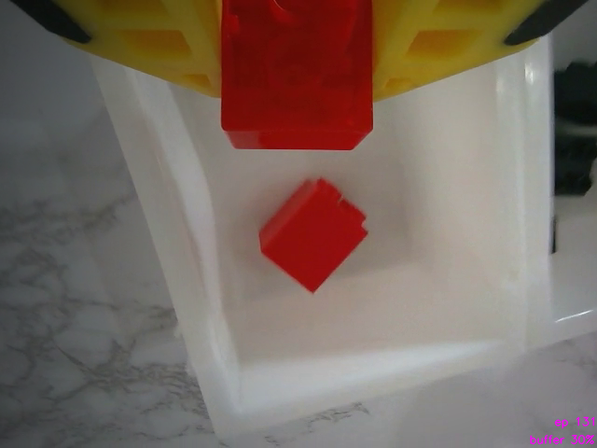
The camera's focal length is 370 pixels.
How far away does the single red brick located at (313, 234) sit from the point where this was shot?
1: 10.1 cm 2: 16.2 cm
2: 16.2 cm
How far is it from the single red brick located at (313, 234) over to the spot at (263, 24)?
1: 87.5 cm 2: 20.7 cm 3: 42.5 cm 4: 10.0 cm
4: 10.0 cm
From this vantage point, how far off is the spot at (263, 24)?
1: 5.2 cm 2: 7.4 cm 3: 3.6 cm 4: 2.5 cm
2: 7.4 cm
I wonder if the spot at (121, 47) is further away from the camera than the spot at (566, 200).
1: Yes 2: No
2: No
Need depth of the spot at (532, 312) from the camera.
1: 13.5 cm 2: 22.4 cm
1: 13.5 cm
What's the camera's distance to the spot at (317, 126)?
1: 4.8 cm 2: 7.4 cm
2: 7.4 cm
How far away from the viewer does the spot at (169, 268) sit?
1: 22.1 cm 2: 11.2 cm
2: 11.2 cm
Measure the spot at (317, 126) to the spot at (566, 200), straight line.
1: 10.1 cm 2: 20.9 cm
2: 20.9 cm
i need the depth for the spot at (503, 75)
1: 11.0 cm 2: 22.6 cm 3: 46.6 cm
1: 11.0 cm
